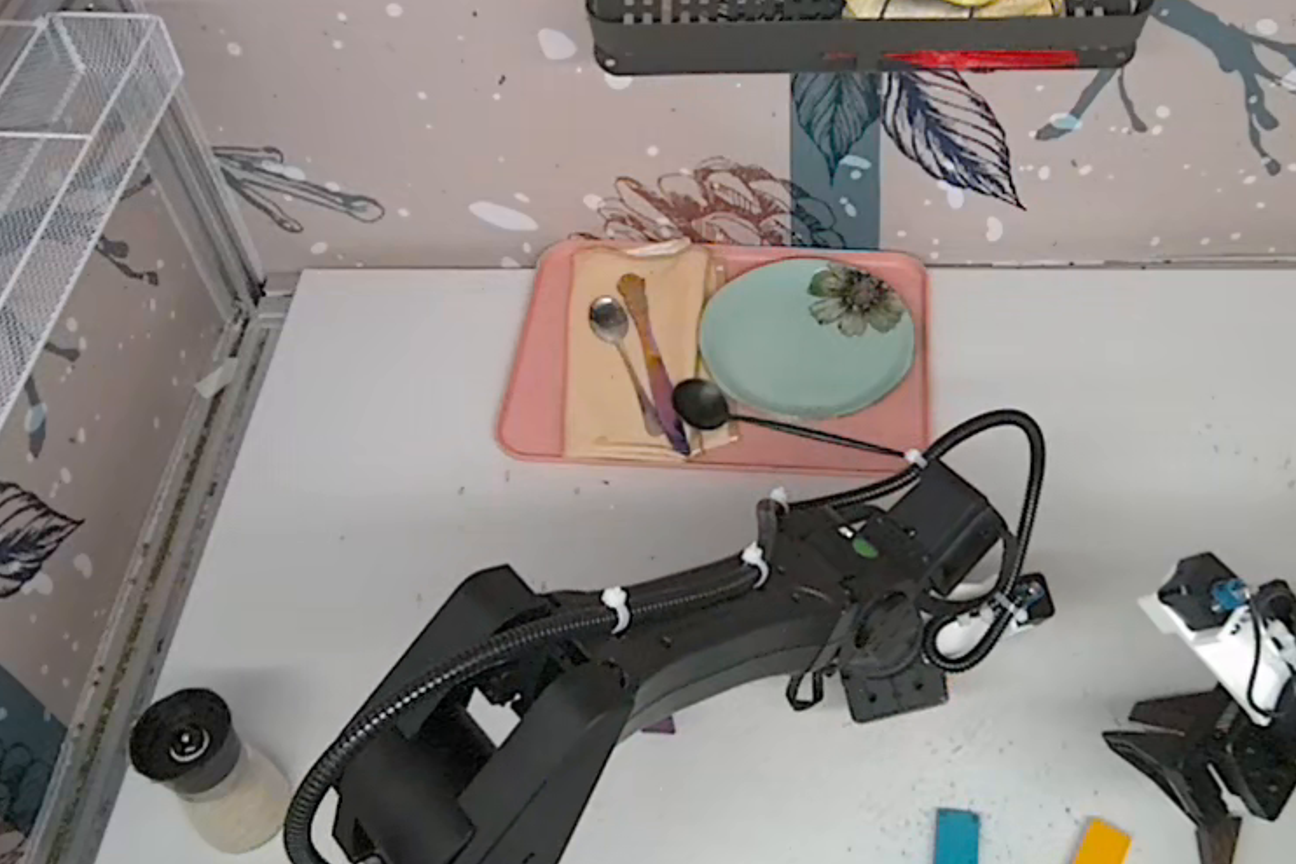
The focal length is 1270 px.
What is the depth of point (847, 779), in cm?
92.1
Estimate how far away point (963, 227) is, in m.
1.238
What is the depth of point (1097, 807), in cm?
90.0
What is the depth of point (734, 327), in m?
1.176
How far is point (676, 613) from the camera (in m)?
0.579
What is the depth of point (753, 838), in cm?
88.3
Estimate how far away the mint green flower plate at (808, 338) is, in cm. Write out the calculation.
Edges: (699, 338), (917, 338)
Real size ≈ 19.9 cm
Apparent size = 917 − 699 = 218 px
Distance from the camera = focal length × real size / apparent size = 1270 × 19.9 / 218 = 115.9 cm
